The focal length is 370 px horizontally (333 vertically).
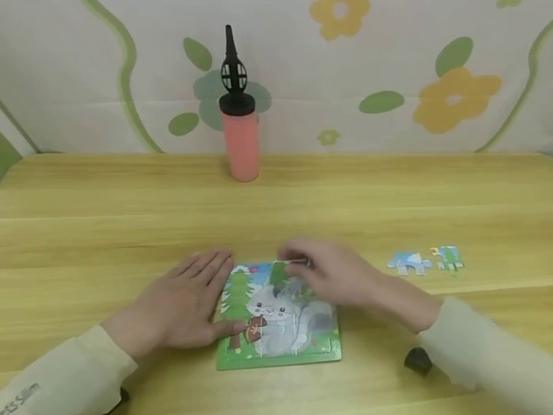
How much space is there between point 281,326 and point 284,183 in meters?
0.262

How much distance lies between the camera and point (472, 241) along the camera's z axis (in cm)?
56.3

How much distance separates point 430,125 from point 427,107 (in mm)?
47

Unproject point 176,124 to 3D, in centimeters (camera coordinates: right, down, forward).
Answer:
(-16.5, -15.5, 64.5)

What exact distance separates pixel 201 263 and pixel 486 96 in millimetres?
562

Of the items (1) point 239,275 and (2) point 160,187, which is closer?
(1) point 239,275

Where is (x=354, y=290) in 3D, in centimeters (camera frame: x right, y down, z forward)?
(8.2, 9.8, 38.8)

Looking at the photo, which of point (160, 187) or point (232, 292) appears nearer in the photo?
point (232, 292)

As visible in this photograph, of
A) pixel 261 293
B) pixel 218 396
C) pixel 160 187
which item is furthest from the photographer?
pixel 160 187

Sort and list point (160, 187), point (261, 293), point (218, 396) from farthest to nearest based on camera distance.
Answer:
point (160, 187) → point (261, 293) → point (218, 396)

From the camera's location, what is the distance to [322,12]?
0.479 metres

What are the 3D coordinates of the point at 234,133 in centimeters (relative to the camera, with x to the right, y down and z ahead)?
(-6.2, -12.4, 57.1)

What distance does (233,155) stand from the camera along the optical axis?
599mm

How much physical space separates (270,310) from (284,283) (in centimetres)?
4.5

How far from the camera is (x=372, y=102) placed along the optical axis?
60.8 centimetres

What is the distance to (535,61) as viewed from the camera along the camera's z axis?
1.801ft

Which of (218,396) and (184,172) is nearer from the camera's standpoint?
(218,396)

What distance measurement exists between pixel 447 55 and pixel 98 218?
586mm

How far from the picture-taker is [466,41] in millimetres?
522

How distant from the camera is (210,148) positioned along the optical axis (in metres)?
0.696

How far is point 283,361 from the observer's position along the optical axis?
0.456 meters

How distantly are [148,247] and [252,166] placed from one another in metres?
0.204

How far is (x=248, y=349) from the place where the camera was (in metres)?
0.462
